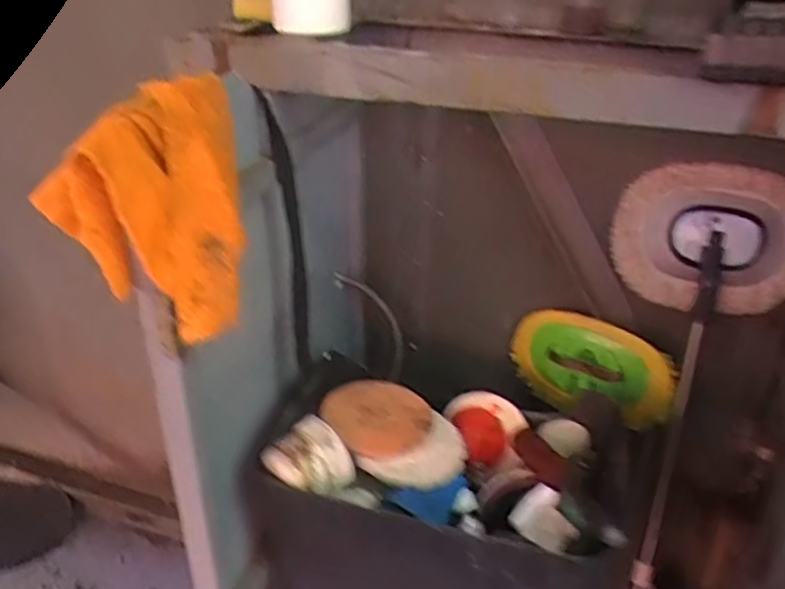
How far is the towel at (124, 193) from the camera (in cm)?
59.4
